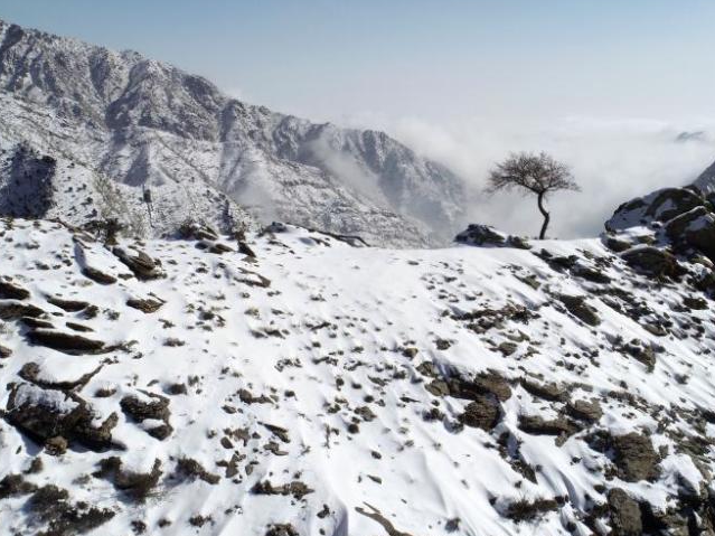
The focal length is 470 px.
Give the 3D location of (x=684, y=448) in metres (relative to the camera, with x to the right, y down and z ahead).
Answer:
(11.50, 6.35, 15.49)

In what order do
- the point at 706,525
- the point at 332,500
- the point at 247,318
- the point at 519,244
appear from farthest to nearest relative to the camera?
1. the point at 519,244
2. the point at 247,318
3. the point at 706,525
4. the point at 332,500

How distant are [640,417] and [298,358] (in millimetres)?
12747

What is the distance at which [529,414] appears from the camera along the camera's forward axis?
51.1 feet

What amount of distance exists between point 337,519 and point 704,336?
2380 cm

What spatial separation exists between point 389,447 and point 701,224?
31.9 meters

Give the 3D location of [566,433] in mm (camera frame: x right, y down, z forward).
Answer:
(7078, 5600, 15096)

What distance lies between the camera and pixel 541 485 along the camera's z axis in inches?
518

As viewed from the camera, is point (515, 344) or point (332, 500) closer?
point (332, 500)

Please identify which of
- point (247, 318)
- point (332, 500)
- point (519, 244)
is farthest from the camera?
point (519, 244)

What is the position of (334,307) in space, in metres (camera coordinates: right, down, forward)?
(-0.99, 1.79, 20.80)

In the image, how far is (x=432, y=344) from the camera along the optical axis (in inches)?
734

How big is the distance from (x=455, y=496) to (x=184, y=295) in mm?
12943

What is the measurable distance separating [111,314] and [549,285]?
21502mm

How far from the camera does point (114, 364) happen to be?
14409 mm

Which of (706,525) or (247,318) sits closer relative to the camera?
(706,525)

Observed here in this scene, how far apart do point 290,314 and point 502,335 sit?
30.7 feet

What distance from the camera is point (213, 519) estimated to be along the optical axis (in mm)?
10486

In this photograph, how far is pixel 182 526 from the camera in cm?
1027

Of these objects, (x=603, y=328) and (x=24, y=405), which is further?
(x=603, y=328)

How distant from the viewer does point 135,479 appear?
11151 mm

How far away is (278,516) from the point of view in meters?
10.6

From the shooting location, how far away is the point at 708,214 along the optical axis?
108 feet
